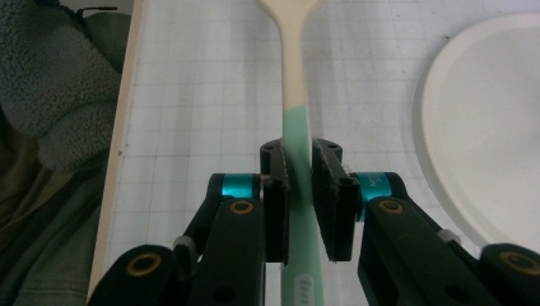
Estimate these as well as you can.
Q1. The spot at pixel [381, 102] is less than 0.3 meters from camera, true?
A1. Yep

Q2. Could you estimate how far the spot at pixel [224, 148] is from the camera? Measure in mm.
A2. 200

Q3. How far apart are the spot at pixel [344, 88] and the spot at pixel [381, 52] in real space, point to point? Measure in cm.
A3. 4.7

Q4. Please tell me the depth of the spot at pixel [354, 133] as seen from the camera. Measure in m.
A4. 0.203

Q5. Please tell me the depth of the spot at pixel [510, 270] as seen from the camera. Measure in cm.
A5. 4.9

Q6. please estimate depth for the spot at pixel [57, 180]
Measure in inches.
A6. 10.9

